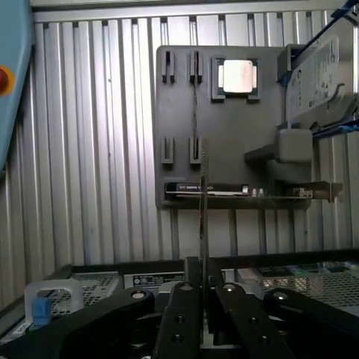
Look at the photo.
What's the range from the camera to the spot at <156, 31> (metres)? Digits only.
0.398
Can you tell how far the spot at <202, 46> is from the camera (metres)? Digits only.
0.393
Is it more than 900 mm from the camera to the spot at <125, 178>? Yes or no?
no
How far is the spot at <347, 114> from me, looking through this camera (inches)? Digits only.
10.1
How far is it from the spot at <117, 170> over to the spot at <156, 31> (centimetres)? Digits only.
19.7
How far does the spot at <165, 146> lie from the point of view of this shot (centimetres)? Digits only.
37.3
